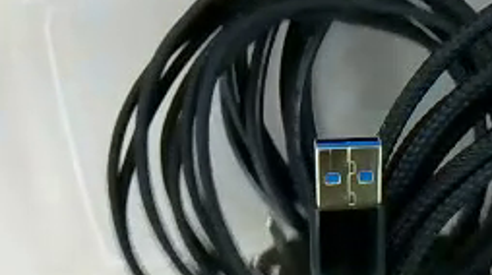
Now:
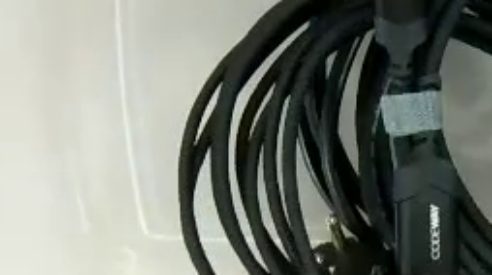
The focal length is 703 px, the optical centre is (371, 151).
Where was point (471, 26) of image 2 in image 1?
[373, 9]
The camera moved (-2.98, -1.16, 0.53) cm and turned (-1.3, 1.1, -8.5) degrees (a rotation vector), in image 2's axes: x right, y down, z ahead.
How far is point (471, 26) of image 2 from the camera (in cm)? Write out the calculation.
Match in image 1: (373, 9)
Lens distortion: small
With the camera's turn undone = (373, 9) rotated by (1.3, -1.1, 8.5) degrees = (382, -7)
Parallax in x = 382 − 471 = -89 px
Pixels from centre = 382 − 371 = 11 px
Depth = (focal length × move right − pixels from centre × move ahead) ÷ parallax = (703 × (-2.98) − 11 × 0.53) ÷ (-89) = (-2094.94 − 5.83) ÷ (-89) = -2100.77 ÷ (-89) = 23.6 cm
